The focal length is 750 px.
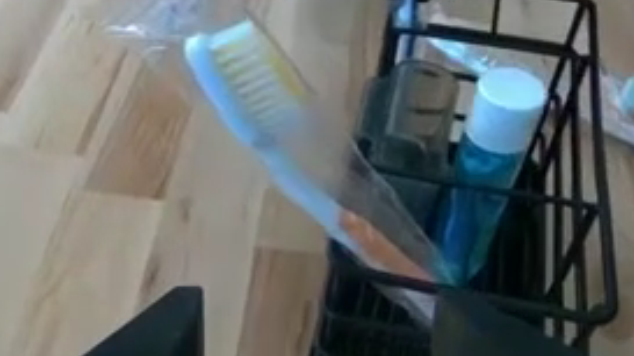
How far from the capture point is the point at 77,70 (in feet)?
1.298

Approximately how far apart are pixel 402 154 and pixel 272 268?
0.093m

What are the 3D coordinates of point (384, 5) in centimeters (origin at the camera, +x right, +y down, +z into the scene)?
(4.0, -10.5, 47.0)

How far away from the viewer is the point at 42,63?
39.6 cm

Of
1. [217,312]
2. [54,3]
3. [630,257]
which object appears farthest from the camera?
[54,3]

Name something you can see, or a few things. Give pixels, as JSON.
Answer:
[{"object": "wrapped toothbrush", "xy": [282, 154]}]

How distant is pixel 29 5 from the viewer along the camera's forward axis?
43.2cm

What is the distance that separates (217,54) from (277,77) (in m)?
0.014

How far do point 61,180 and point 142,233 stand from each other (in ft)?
0.165

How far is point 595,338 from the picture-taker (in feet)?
1.025

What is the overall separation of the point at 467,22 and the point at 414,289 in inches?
11.49

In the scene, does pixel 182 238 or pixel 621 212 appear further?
pixel 621 212

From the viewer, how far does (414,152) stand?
255 mm

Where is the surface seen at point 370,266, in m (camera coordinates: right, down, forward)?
(0.014, 0.024, 0.205)

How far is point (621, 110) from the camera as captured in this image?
41.0 cm

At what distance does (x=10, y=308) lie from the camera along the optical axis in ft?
0.946

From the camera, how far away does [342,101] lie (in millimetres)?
401
